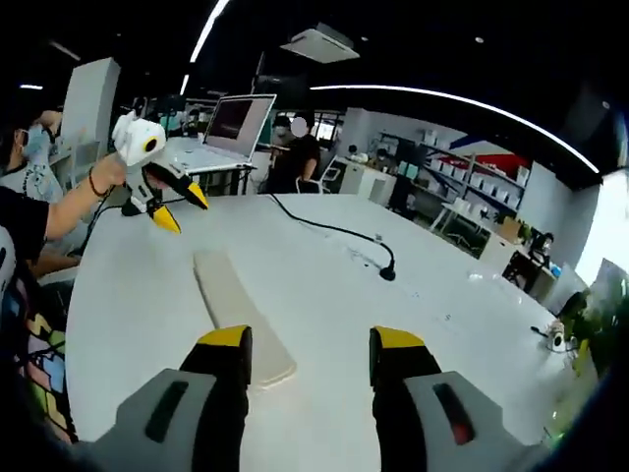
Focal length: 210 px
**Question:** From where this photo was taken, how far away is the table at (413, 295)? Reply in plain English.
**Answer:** 38.6 cm or so.

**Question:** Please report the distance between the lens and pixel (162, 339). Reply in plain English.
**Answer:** Looks like 17.7 cm.

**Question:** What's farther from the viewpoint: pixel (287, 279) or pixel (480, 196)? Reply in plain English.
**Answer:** I'd go with pixel (480, 196).

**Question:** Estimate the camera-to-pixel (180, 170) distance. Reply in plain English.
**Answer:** Roughly 27.8 cm from the viewpoint.

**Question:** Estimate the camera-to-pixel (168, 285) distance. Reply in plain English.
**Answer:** I'd say 25.7 cm.

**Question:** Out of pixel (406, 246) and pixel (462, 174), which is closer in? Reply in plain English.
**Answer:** Pixel (406, 246) is closer.

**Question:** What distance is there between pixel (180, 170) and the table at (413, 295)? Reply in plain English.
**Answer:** approx 50.0 cm

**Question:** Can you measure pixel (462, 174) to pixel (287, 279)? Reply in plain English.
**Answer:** I get 492.7 cm.

